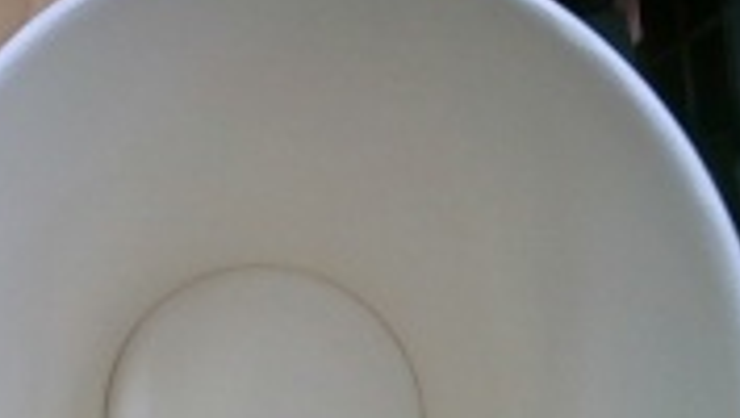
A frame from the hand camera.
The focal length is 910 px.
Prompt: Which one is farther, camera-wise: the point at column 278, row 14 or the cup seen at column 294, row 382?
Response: cup seen at column 294, row 382

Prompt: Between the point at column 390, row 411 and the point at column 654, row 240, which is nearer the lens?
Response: point at column 654, row 240

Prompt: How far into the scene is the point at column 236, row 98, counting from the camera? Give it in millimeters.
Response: 91

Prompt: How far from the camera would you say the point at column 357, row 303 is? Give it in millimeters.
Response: 113

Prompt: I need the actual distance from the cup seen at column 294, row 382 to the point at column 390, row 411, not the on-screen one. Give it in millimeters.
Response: 12

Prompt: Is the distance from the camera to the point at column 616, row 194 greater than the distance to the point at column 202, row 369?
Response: No.

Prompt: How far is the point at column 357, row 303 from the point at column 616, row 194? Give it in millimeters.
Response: 39

